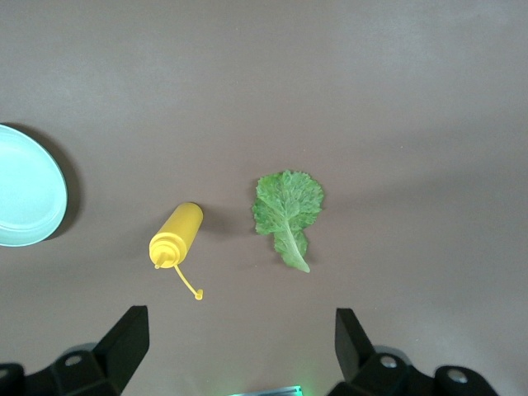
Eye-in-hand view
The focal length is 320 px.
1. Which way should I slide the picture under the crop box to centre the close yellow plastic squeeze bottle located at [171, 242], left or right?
Right
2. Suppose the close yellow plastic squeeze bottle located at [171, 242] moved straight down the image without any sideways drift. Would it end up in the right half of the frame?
No
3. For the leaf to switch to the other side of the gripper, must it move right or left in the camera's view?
Left
